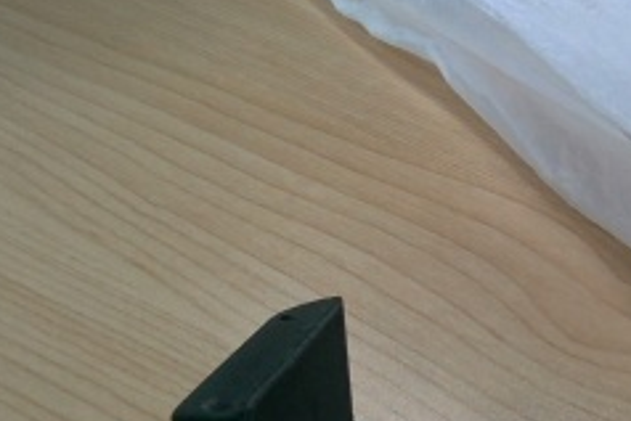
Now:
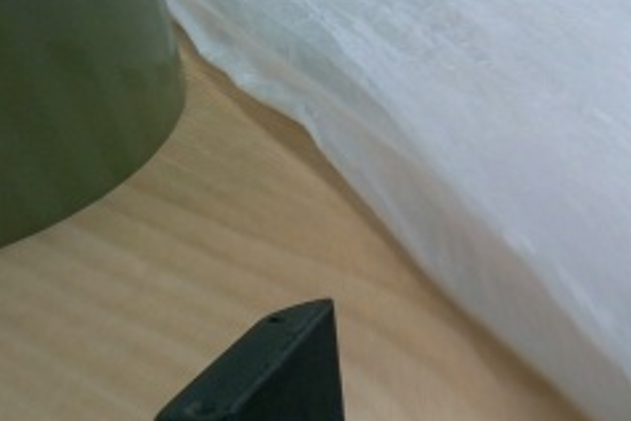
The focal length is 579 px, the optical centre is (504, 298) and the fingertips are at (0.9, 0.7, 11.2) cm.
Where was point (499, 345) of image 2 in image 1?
[621, 247]
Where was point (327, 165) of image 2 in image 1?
[455, 98]
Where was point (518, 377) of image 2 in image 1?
out of view
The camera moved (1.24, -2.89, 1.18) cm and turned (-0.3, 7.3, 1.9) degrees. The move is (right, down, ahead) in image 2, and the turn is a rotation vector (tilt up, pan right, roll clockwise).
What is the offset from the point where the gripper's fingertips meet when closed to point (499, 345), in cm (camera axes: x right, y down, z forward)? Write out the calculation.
Match in image 1: (621, 247)
Lens distortion: small
Without the rotation = (621, 247) rotated by (0.3, -7.3, -1.9) degrees = (544, 242)
Disparity in y = 242 - 345 = -103 px
Pixels from centre = 242 - 298 = -56 px
Depth = (focal length × move down - pixels from centre × move ahead) / disparity = (579 × (-2.89) - (-56) × 1.18) / (-103) = (-1673.31 - (-66.08)) / (-103) = -1607.23 / (-103) = 15.6 cm
Right of the camera = (x - centre x) × depth / focal length = (499 - 504) × 15.6 / 579 = -0.1 cm
Down from the camera = (y - centre y) × depth / focal length = (345 - 298) × 15.6 / 579 = 1.3 cm
From the fingertips = (right, down, depth) - fingertips = (-0.1, 1.3, 15.6) - (0.9, 0.7, 11.2) = (-1.0, 0.6, 4.4) cm
Between the fingers? no
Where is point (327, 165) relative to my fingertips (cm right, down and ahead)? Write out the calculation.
Match in image 1: (455, 98)
Lens distortion: small
Without the rotation = (455, 98) rotated by (0.3, -7.3, -1.9) degrees = (372, 94)
Disparity in y = 94 - 165 = -71 px
Pixels from centre = 94 - 298 = -204 px
Depth = (focal length × move down - pixels from centre × move ahead) / disparity = (579 × (-2.89) - (-204) × 1.18) / (-71) = (-1673.31 - (-240.72)) / (-71) = -1432.59 / (-71) = 20.2 cm
Right of the camera = (x - centre x) × depth / focal length = (327 - 504) × 20.2 / 579 = -6.2 cm
Down from the camera = (y - centre y) × depth / focal length = (165 - 298) × 20.2 / 579 = -4.6 cm
From the fingertips = (right, down, depth) - fingertips = (-6.2, -4.6, 20.2) - (0.9, 0.7, 11.2) = (-7.1, -5.3, 9.0) cm
Between the fingers? no
